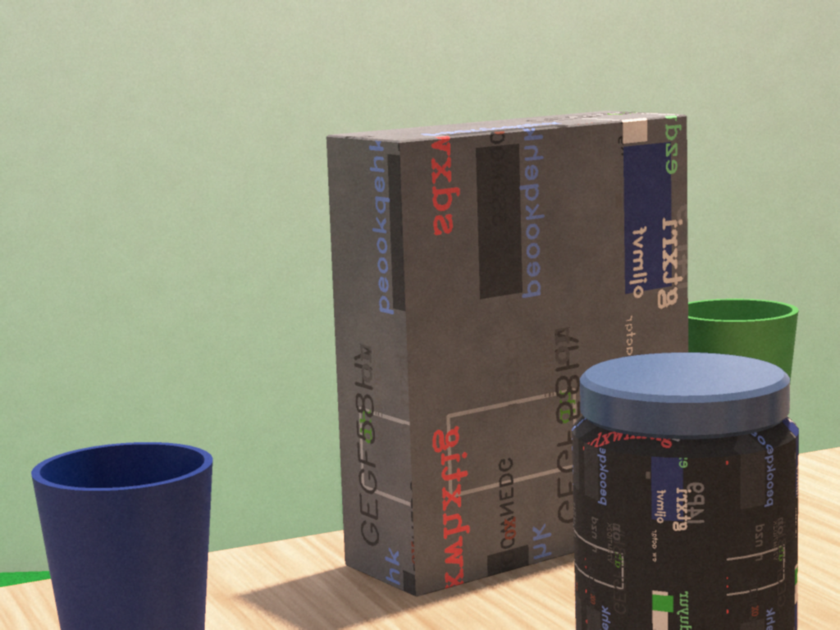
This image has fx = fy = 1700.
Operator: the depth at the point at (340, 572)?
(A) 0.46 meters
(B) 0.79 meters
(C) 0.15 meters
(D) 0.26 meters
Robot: (B)
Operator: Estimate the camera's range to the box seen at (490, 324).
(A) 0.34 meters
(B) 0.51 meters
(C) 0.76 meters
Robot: (C)
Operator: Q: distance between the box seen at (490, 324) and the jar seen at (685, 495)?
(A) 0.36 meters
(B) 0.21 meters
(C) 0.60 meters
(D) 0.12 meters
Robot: (B)
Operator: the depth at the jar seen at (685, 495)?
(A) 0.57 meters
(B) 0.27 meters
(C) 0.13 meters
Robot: (A)
